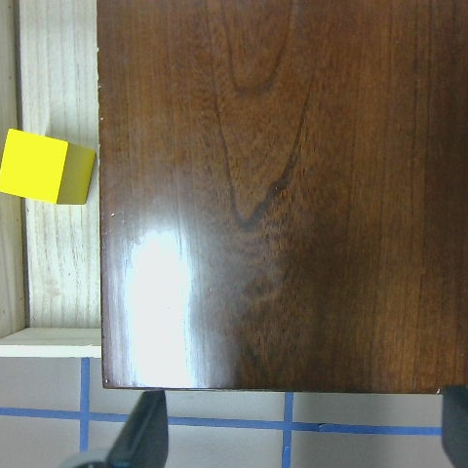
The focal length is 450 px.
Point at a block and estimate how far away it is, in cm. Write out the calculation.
Position in the image: (43, 168)
Opposite edges: (39, 199), (53, 139)
Size in pixels = sqrt((53 - 39)^2 + (199 - 139)^2) = 62 px
Actual size: about 4.7 cm
Distance = focal length * actual size / size in pixels = 450 * 4.7 / 62 = 34.1 cm
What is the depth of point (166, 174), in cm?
30.6
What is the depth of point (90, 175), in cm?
39.2
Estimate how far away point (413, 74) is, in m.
0.299
